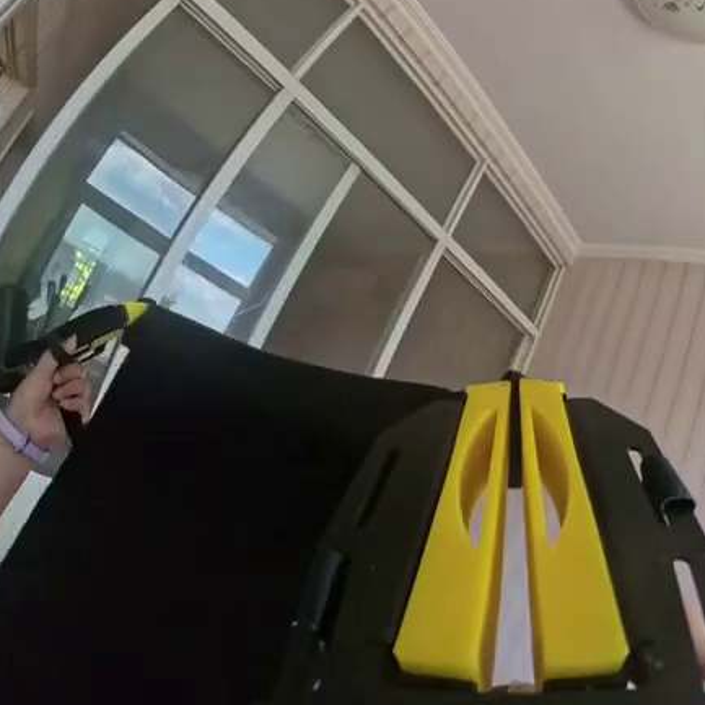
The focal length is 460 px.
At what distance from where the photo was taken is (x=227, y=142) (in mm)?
1940

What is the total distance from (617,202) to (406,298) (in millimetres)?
1470

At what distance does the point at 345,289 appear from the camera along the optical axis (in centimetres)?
229.4

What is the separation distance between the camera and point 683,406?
2.096 meters

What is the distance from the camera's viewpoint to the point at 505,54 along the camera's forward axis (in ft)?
6.379

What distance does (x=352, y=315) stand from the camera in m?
2.340

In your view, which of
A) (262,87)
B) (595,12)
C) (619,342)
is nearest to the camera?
(595,12)

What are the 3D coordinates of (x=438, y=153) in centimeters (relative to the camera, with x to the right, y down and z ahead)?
(41.7, -108.7, 235.6)

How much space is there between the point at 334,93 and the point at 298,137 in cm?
28.7

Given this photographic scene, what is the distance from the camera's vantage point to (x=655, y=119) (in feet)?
5.666

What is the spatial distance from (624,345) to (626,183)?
1.034 meters

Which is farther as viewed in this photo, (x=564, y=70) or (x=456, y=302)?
(x=456, y=302)

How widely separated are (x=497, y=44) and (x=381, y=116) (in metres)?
0.681

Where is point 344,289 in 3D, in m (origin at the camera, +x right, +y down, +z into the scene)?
(-0.046, -0.311, 2.290)

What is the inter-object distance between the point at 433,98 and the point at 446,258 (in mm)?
886

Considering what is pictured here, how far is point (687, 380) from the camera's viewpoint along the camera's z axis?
212.1 cm

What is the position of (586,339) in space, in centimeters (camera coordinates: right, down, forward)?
(153.7, -10.3, 274.5)

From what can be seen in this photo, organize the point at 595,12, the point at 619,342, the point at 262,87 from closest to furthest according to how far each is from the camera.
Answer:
the point at 595,12 → the point at 262,87 → the point at 619,342

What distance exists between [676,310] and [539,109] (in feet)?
4.882

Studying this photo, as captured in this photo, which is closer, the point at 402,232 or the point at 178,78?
the point at 178,78

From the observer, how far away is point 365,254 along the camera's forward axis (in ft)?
7.533

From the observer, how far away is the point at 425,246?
2.415 m
